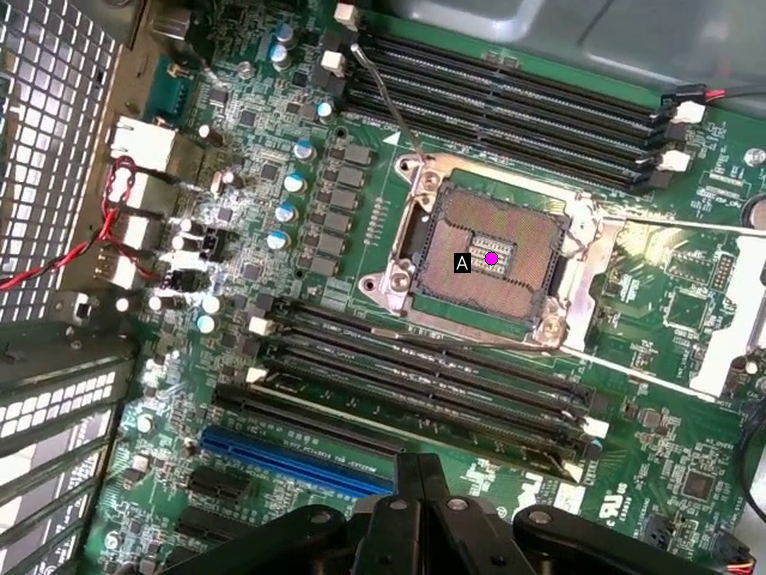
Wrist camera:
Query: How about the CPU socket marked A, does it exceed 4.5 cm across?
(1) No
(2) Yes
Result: 2
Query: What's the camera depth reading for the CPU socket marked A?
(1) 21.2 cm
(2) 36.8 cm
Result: 1
